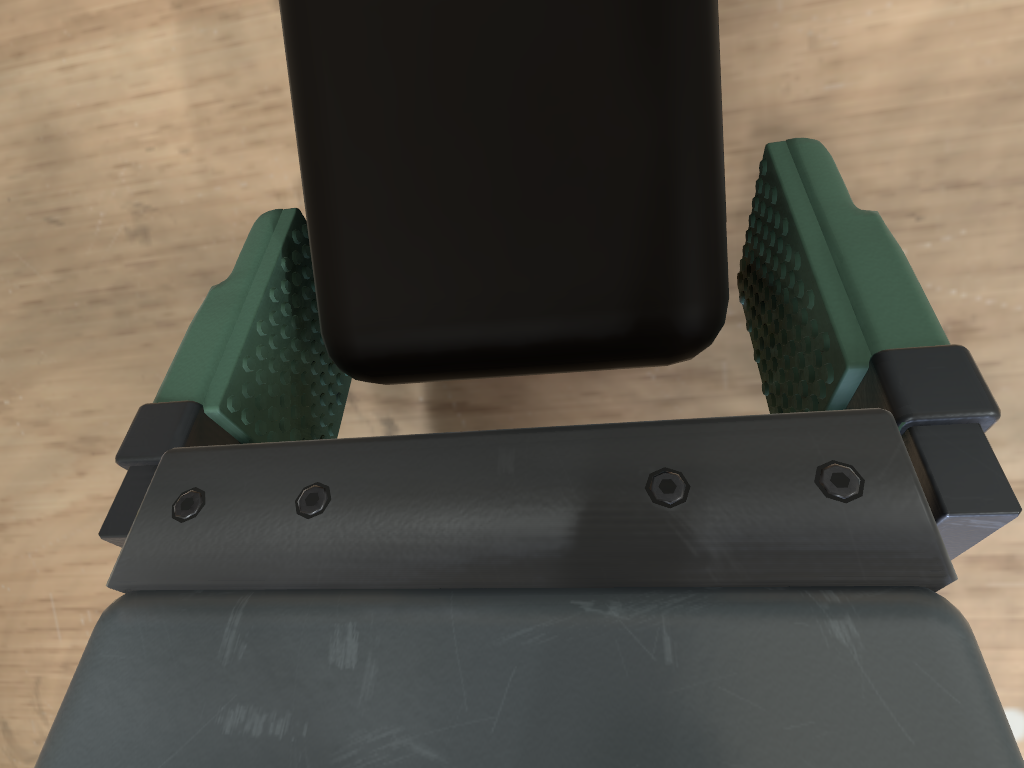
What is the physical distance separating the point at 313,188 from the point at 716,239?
0.223 ft

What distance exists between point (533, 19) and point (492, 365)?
54 mm

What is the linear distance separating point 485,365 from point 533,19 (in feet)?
0.18

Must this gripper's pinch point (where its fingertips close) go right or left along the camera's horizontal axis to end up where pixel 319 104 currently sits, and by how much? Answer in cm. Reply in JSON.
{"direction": "left", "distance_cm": 3.6}

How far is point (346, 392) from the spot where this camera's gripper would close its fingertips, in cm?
5.6

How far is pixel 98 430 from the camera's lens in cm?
18.7

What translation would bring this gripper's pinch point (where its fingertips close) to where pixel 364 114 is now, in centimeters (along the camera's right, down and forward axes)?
(-2.8, -1.3, -3.6)

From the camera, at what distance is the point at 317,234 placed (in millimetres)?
97

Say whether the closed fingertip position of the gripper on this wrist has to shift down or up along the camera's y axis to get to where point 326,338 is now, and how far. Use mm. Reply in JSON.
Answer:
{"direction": "down", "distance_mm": 23}

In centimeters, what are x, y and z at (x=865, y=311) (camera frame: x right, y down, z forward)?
(4.9, -1.0, 7.8)

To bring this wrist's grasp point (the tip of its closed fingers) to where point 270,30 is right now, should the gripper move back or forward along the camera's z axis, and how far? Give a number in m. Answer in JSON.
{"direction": "forward", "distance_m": 0.032}

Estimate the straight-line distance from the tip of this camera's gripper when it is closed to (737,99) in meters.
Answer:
0.07

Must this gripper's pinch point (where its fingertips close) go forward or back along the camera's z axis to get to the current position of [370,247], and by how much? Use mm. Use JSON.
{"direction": "back", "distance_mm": 33}

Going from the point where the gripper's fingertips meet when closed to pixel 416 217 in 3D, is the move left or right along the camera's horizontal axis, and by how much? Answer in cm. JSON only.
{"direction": "left", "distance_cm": 2.0}

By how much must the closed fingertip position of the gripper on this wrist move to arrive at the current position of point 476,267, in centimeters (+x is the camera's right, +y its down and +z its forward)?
(-1.0, 1.2, -3.6)

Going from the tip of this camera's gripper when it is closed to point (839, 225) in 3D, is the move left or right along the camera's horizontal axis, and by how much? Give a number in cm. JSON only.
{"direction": "right", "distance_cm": 4.8}

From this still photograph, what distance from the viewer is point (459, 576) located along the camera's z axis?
0.06 metres

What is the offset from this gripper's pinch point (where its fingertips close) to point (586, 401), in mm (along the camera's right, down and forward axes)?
(17, 36, 31)

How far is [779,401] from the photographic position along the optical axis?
10.4 centimetres

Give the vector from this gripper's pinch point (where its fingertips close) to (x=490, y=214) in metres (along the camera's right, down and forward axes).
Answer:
(-0.007, 0.004, -0.037)
